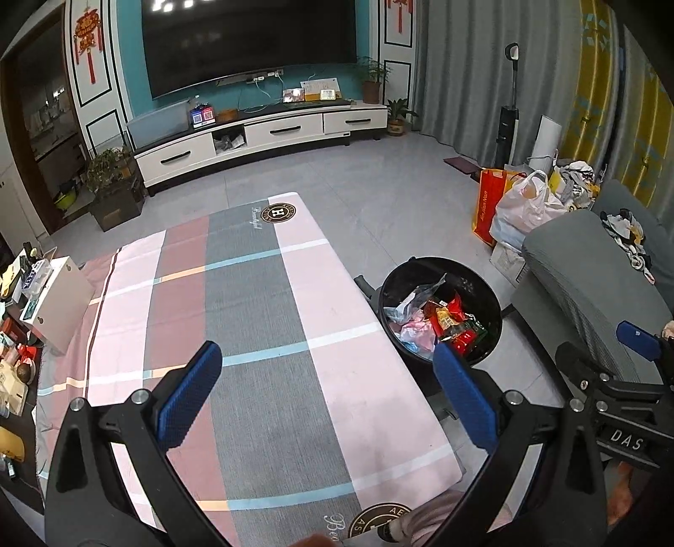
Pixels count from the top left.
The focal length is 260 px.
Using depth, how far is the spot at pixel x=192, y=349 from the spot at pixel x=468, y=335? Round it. 47 cm
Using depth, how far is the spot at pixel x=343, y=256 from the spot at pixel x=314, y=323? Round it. 73 cm
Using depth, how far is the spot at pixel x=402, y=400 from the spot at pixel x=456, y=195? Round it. 152 cm
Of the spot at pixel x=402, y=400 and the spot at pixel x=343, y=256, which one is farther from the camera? The spot at pixel x=343, y=256
